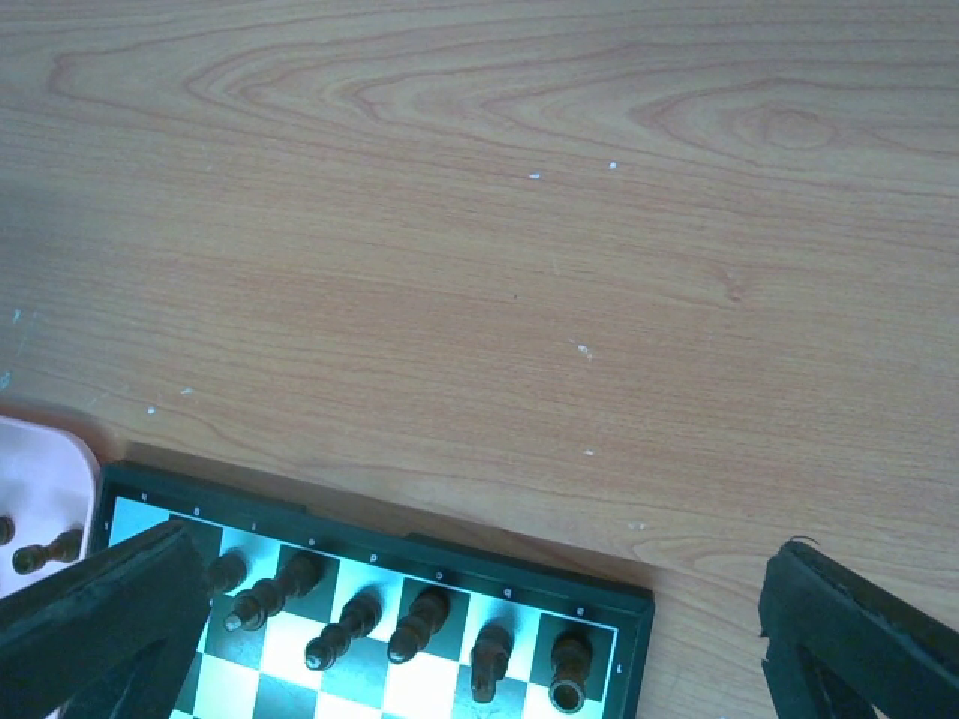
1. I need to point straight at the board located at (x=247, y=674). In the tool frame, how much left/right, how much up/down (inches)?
Go 4.5 in to the left and 7.4 in down.
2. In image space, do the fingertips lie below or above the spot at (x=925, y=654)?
In the 2D image, the fingertips are above the spot at (x=925, y=654).
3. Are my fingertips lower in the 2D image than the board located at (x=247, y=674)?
No.
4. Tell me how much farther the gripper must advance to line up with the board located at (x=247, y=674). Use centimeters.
Still 11.3 cm.
